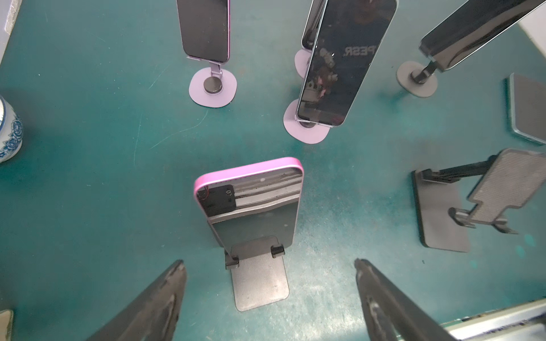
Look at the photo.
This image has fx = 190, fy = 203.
Q1. What is the Euclidean distance from the gripper fingertips to the pink-edged phone at <250, 203>? No need to be exact.
A1. 0.05 m

Q2. How far is the dark phone stand at <260, 283> from where the fingertips are? No need to be exact.
A2. 0.18 m

